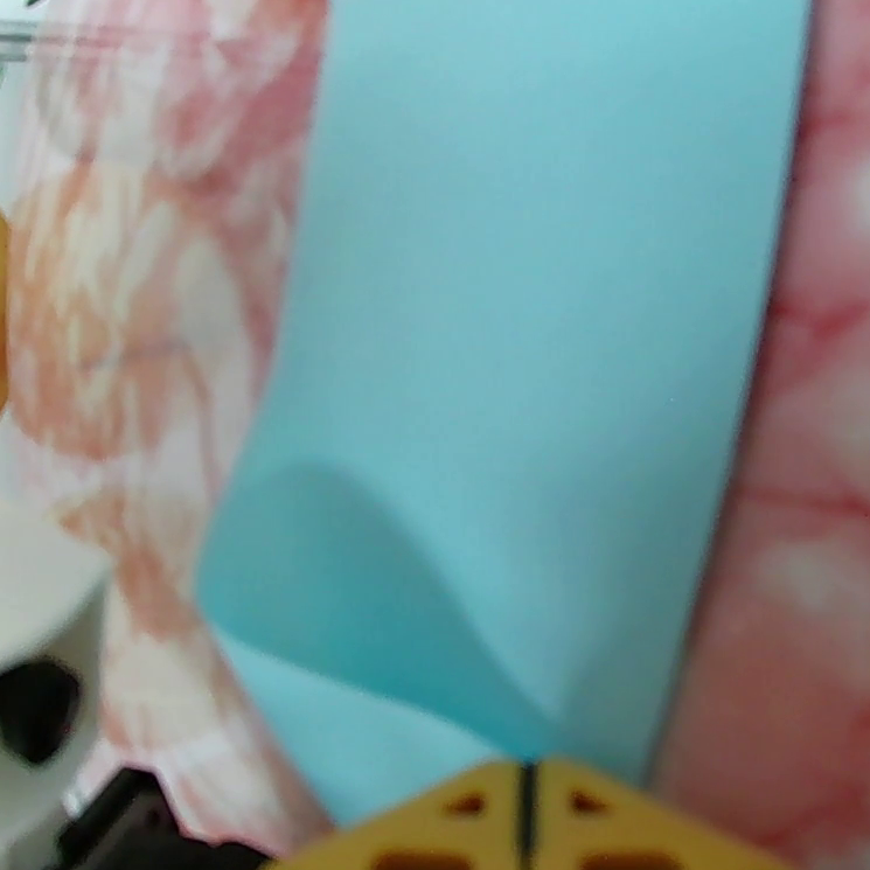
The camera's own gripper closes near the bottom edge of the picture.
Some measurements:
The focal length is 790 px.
How much should the hand move in the plane normal to the approach direction to point right at the paper at (457, 550)?
left by 1.3 cm, up by 2.3 cm

Forward gap along the approach axis between gripper tips and the paper at (457, 550)?
2.7 cm

